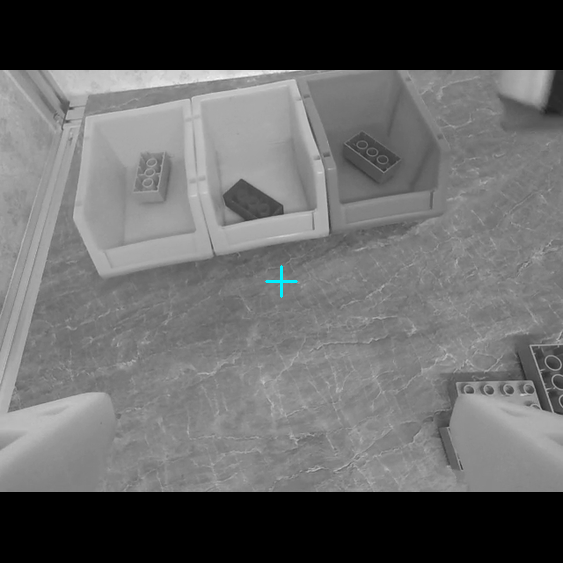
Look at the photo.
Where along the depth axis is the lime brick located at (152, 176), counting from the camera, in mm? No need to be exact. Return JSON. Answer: {"answer_mm": 409}
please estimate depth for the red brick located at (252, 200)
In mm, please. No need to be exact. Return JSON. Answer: {"answer_mm": 388}
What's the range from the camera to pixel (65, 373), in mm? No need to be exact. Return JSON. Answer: {"answer_mm": 344}
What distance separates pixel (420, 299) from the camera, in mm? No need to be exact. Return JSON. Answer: {"answer_mm": 348}
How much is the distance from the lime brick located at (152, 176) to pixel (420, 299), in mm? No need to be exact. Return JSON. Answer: {"answer_mm": 331}
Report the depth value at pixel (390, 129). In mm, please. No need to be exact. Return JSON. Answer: {"answer_mm": 420}
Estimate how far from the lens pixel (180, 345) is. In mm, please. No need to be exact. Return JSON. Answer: {"answer_mm": 347}
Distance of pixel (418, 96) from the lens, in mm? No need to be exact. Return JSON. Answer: {"answer_mm": 360}
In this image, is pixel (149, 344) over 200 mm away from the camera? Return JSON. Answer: {"answer": true}
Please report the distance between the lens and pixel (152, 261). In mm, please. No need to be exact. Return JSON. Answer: {"answer_mm": 353}
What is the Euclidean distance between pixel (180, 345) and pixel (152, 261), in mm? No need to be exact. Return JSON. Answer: {"answer_mm": 91}
